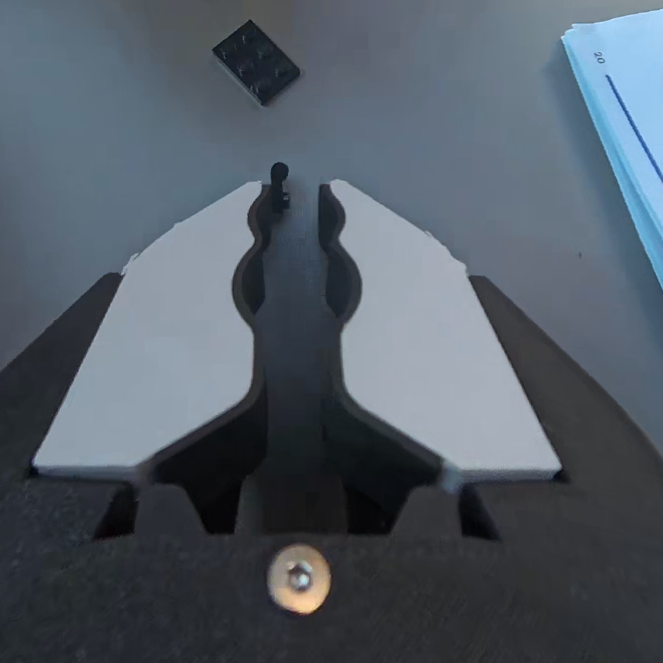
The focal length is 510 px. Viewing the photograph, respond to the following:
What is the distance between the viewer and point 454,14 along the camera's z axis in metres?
0.146

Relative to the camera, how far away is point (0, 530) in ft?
0.196

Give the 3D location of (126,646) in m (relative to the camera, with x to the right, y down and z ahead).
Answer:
(-0.018, 0.027, 0.050)

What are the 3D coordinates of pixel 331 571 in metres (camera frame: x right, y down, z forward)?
(0.000, 0.022, 0.056)

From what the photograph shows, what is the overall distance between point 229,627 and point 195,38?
0.155 metres

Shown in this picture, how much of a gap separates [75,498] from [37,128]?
130 mm

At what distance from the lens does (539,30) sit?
147 millimetres

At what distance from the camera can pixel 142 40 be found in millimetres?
144

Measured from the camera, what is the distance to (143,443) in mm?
68

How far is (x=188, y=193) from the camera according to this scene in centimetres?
14.4

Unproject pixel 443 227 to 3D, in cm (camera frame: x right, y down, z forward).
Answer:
(3.2, -3.2, 14.5)

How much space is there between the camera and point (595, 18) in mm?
147

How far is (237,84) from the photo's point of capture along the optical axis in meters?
0.144

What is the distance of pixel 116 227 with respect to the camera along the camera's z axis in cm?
14.3
